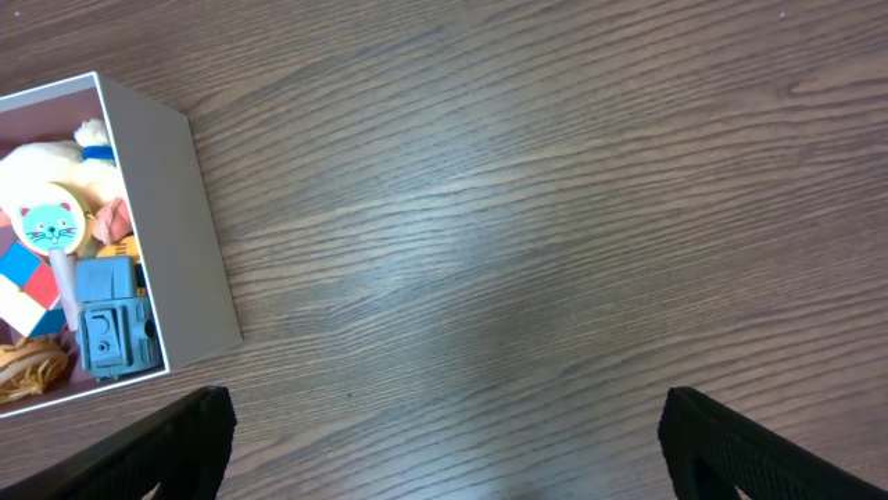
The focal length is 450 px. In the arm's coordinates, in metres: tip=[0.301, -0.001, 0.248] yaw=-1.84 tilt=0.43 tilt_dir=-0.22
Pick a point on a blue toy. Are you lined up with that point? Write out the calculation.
Blue toy: at (115, 334)
Going straight down, the gripper lands at: (449, 293)
Error right in the picture ≈ -0.218 m
Error up in the picture ≈ -0.023 m
Picture right, in the arm's axes = (cos(yaw), sin(yaw)) = (cos(-1.84), sin(-1.84)) = (-0.266, -0.964)
Picture up, in the arm's axes = (-sin(yaw), cos(yaw)) = (0.964, -0.266)
Move = error right * picture right + error up * picture up = -0.218 * (-0.266, -0.964) + (-0.023) * (0.964, -0.266) = (0.036, 0.216) m
Goal = tip + move = (0.301, -0.001) + (0.036, 0.216) = (0.337, 0.215) m
Distance to move = sqrt(0.036^2 + 0.216^2) = 0.219 m
Lined up (within 0.02 m)? 0.219 >= 0.02, so no
